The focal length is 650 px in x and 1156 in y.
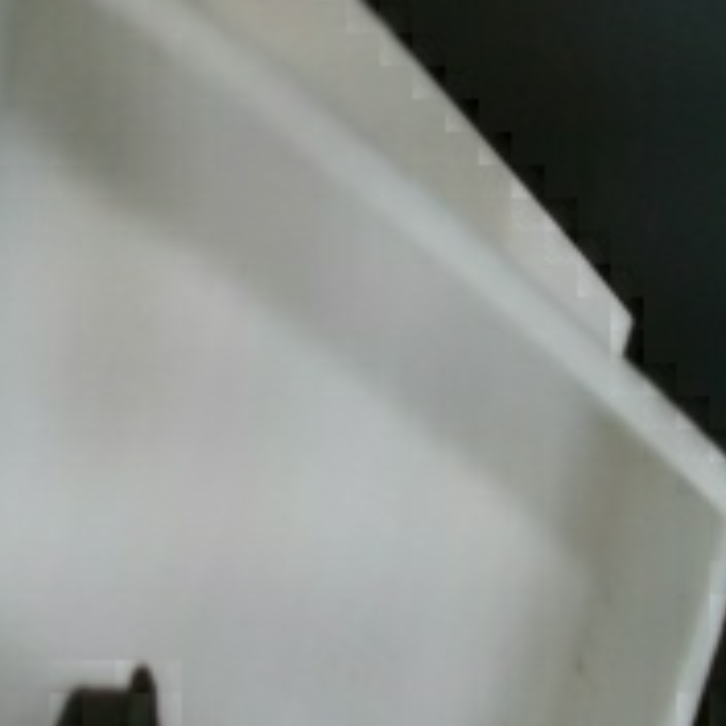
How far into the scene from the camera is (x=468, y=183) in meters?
0.179

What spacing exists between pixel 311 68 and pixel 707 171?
0.497ft

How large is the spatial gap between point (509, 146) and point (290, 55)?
8.2cm

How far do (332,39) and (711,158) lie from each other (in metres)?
0.148

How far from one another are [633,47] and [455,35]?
0.210 ft

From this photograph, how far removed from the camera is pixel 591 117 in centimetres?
22.0

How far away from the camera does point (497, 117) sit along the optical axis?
0.212 metres

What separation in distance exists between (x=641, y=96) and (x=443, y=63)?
0.238 feet

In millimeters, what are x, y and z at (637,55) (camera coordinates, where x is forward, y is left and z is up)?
(221, -94, 59)

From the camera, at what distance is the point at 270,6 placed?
16.3 centimetres

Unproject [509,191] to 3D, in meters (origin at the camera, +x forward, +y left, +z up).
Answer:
(0.182, -0.041, 0.027)

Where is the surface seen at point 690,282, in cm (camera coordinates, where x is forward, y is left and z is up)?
(23.5, -12.0, 1.7)

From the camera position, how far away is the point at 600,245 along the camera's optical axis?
226 mm

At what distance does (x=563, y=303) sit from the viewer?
190 millimetres

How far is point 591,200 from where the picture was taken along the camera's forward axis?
223 millimetres

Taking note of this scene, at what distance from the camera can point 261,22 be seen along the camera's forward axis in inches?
6.42

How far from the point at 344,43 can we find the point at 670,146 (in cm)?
12.8

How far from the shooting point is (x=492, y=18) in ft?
0.687
